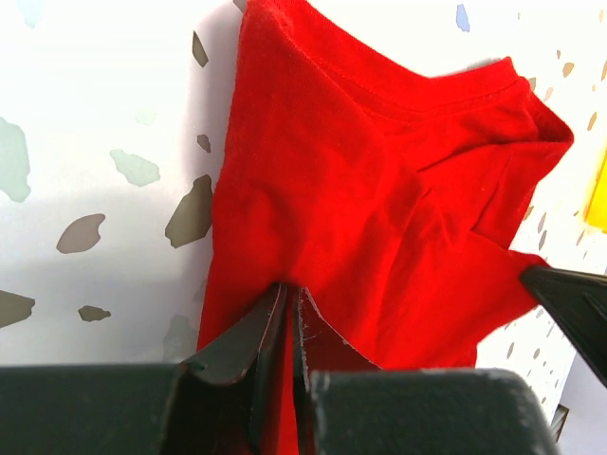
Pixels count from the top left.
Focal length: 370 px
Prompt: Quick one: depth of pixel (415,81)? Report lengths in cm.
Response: About 16.0 cm from the camera.

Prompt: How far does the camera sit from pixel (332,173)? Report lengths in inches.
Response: That's 5.6 in.

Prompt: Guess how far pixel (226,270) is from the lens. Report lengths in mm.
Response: The depth is 128 mm.

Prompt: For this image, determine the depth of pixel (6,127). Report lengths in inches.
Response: The depth is 3.4 in.

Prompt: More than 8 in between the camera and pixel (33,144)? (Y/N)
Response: N.

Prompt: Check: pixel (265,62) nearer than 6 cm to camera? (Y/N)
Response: N.

